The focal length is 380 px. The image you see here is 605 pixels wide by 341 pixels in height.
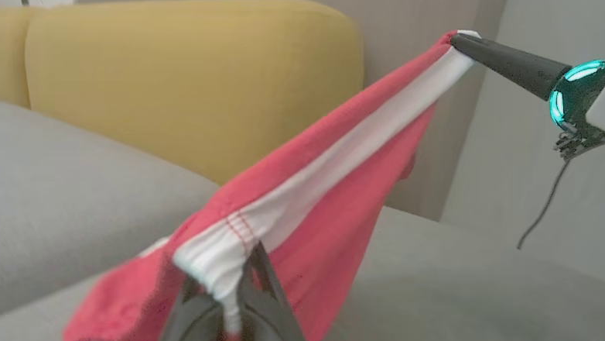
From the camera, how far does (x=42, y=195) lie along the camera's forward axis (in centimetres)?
47.8

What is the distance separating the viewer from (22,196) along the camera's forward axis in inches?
18.34

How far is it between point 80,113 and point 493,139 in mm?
1120

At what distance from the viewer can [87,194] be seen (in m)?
0.51

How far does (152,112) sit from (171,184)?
0.29 meters

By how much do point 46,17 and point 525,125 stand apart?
1.41 m

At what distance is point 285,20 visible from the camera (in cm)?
68.5

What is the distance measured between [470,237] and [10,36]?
4.983 feet

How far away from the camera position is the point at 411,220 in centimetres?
58.1

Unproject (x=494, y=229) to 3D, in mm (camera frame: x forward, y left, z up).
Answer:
(1079, -496, -159)

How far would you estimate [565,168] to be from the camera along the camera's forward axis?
981mm

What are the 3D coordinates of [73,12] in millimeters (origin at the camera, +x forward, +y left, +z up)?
(1066, 675, 476)

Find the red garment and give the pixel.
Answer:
(322, 173)

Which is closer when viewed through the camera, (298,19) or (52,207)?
(52,207)

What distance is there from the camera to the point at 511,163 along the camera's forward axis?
3.429ft

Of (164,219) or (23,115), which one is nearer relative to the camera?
(164,219)

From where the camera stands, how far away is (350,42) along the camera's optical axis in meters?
0.80

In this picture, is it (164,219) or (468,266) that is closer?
(468,266)
